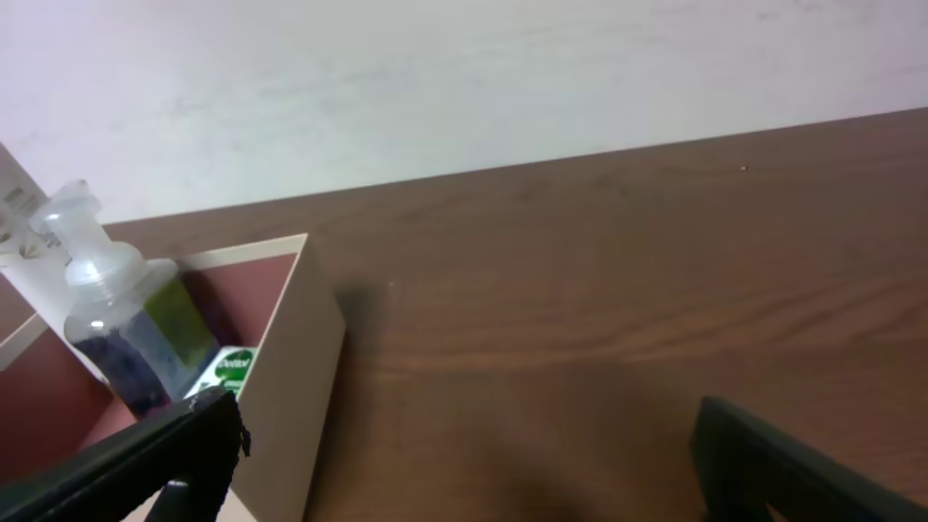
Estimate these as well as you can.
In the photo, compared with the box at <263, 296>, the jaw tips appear lower.
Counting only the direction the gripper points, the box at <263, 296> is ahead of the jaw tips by 26 cm.
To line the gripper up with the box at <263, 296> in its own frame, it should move 16 cm to the left and 11 cm down.
